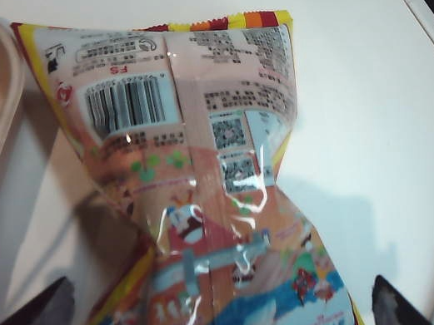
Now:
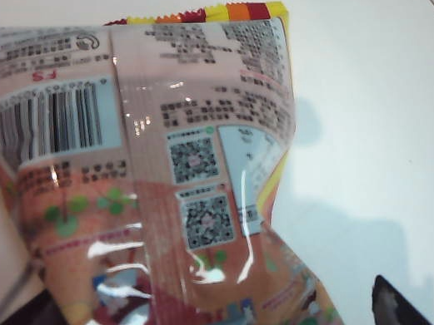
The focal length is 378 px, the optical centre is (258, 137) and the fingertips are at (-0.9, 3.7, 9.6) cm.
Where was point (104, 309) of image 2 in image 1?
[174, 229]
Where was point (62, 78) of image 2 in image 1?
[132, 72]
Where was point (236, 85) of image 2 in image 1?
[256, 80]
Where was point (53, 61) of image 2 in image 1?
[124, 59]
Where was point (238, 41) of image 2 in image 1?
[256, 45]
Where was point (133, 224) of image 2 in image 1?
[190, 175]
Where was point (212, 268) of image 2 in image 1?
[243, 207]
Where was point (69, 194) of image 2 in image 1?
[146, 154]
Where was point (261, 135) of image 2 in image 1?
[274, 118]
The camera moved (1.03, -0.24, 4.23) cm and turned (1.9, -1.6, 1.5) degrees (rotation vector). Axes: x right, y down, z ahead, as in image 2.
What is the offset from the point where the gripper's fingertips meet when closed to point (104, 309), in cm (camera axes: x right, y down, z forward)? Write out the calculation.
Match in image 1: (174, 229)
Lens distortion: small
Without the rotation = (174, 229) rotated by (-1.9, 1.6, -1.5) degrees = (187, 244)
Shift in x = 187 - 104 = 83 px
Pixels from centre = 187 - 258 = -71 px
Depth = (focal length * move right - pixels from centre * move ahead) / shift = (378 * 1.03 - (-71) * 4.23) / 83 = (389.34 - (-300.33)) / 83 = 689.67 / 83 = 8.3 cm
Right of the camera = (x - centre x) * depth / focal length = (104 - 258) * 8.3 / 378 = -3.4 cm
Down from the camera = (y - centre y) * depth / focal length = (309 - 137) * 8.3 / 378 = 3.8 cm
From the fingertips = (right, down, depth) - fingertips = (-3.4, 3.8, 8.3) - (-0.9, 3.7, 9.6) = (-2.5, 0.1, -1.3) cm
Between the fingers? maybe
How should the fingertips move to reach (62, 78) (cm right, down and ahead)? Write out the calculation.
Match in image 1: (132, 72)
Lens distortion: small
Without the rotation = (132, 72) rotated by (-1.9, 1.6, -1.5) degrees = (143, 88)
Shift in x = 143 - 62 = 81 px
Pixels from centre = 143 - 258 = -115 px
Depth = (focal length * move right - pixels from centre * move ahead) / shift = (378 * 1.03 - (-115) * 4.23) / 81 = (389.34 - (-486.45)) / 81 = 875.79 / 81 = 10.8 cm
Right of the camera = (x - centre x) * depth / focal length = (62 - 258) * 10.8 / 378 = -5.6 cm
Down from the camera = (y - centre y) * depth / focal length = (78 - 137) * 10.8 / 378 = -1.7 cm
From the fingertips = (right, down, depth) - fingertips = (-5.6, -1.7, 10.8) - (-0.9, 3.7, 9.6) = (-4.7, -5.4, 1.2) cm
Between the fingers? no
